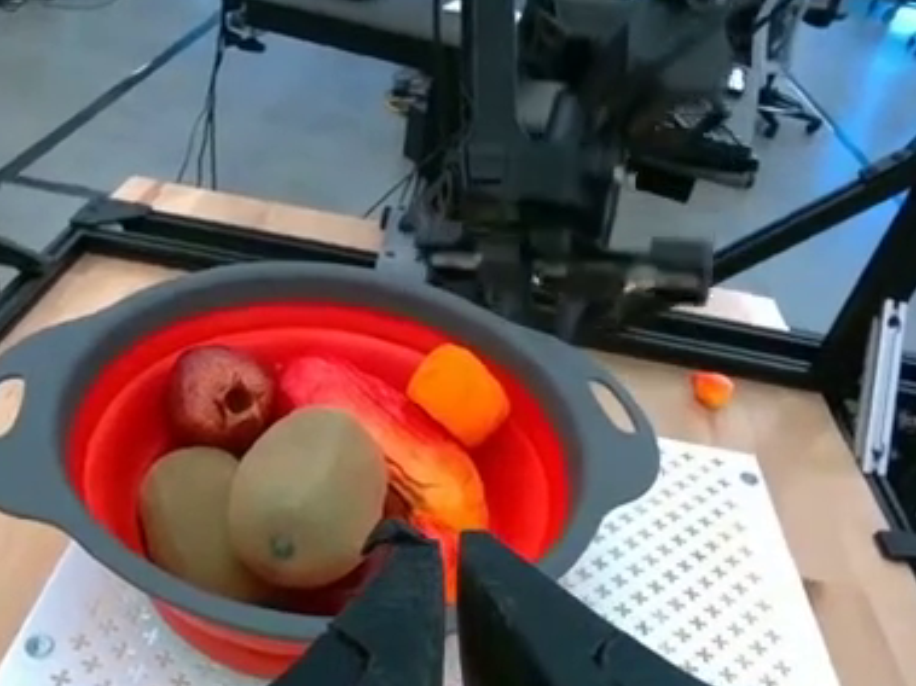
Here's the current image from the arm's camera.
<question>Would tapping the fruit located at <308, 489> from the left move it closer to the middle of the image?</question>
<answer>Yes.</answer>
<question>If someone accidentally deleted half the image and the fruit located at <308, 489> survived, which half went, right or left?</question>
<answer>Right.</answer>
